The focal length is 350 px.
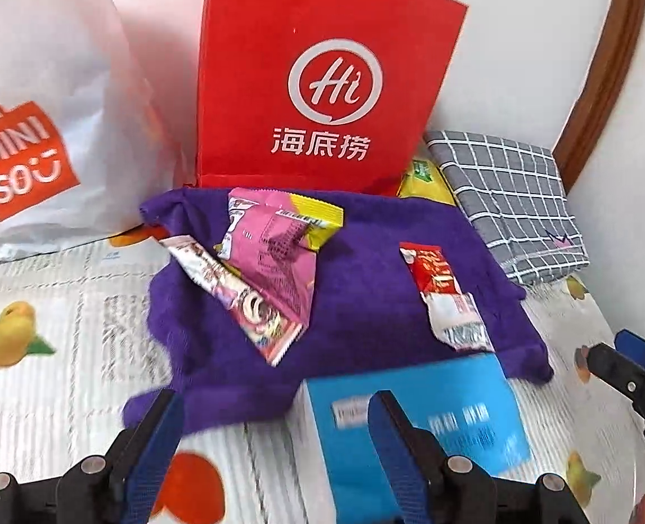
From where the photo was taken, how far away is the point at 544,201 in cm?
51.0

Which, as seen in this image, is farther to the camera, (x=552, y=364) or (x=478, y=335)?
(x=552, y=364)

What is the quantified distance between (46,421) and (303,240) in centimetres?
23.2

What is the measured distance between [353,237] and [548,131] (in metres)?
0.531

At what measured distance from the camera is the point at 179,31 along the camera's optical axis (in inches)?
11.39

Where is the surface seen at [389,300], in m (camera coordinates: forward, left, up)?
(0.315, -0.063, -0.035)

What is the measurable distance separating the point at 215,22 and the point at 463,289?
344 mm

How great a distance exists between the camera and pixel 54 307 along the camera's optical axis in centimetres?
22.1

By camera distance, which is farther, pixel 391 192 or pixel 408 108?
pixel 391 192

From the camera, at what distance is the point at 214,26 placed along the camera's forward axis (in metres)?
0.207

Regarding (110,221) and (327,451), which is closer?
(327,451)

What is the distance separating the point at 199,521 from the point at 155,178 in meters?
0.279

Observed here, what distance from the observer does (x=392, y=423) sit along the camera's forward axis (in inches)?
3.60

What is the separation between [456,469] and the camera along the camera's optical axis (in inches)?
2.71

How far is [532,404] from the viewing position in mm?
278

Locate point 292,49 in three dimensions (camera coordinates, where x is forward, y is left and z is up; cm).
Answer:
(23.9, 1.7, 17.2)

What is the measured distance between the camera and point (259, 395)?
7.48 inches
